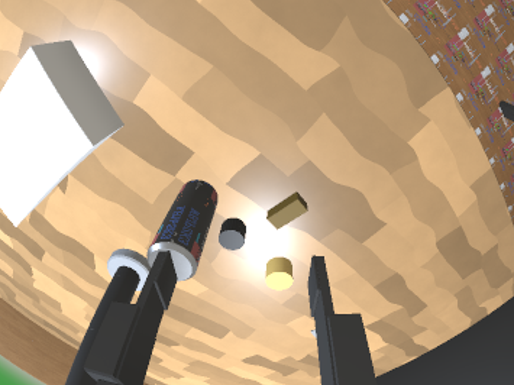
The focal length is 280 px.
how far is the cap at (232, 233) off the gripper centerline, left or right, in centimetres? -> 4 centimetres left.
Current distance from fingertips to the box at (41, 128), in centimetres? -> About 28 centimetres.
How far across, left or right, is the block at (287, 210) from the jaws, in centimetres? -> 4 centimetres right.
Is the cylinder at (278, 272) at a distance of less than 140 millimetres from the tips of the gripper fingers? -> No.
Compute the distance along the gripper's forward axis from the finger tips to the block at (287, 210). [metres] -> About 0.19 metres.
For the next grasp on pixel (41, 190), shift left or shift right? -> Left.
